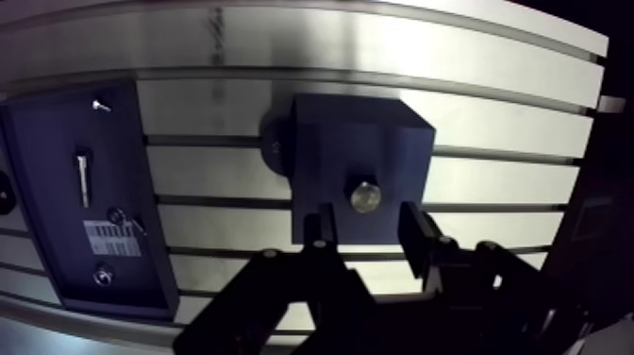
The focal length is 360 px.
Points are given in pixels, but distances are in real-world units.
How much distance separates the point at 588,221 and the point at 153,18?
7.058 ft

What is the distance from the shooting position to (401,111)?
0.209 metres

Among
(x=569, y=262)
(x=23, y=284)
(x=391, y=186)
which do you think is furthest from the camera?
(x=569, y=262)

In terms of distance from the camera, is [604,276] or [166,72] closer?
[166,72]

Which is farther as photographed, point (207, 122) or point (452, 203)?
point (452, 203)

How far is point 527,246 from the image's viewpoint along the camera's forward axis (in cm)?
31.9

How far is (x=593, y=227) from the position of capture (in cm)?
155.4

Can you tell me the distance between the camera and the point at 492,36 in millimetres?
225

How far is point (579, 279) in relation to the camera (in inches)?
67.55

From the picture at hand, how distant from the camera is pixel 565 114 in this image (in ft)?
0.826

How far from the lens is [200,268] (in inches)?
11.99

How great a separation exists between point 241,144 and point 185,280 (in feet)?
0.466

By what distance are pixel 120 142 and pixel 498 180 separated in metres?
0.306

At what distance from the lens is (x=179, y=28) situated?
218 mm

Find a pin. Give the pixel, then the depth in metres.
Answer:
(83,177), 0.243 metres

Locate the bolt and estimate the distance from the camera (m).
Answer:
[365,196], 0.187 m

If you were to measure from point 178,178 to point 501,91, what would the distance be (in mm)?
262

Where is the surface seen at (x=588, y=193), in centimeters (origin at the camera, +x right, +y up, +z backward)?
(147.3, -6.1, -144.4)

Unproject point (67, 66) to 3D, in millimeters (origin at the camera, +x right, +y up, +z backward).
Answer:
(-178, 87, -221)
